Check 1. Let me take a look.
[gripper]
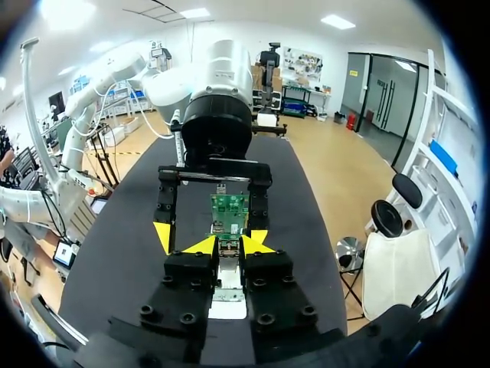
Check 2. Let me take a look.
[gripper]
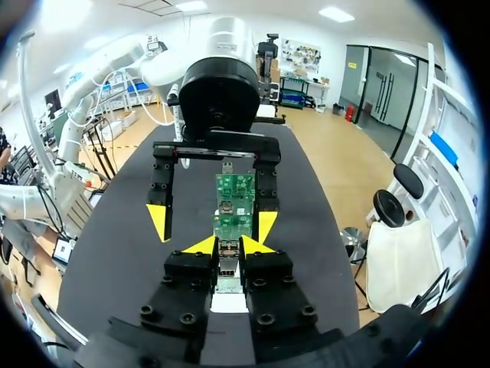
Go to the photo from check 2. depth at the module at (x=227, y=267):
135 mm
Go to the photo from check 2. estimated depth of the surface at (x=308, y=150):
2047 mm
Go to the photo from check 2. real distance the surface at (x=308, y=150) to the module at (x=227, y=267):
2217 mm
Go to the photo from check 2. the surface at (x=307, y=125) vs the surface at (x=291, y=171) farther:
the surface at (x=307, y=125)
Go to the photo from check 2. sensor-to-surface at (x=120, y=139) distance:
2352 mm
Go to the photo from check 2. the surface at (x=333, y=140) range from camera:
2340 mm
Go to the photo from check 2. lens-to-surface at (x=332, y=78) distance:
3263 mm
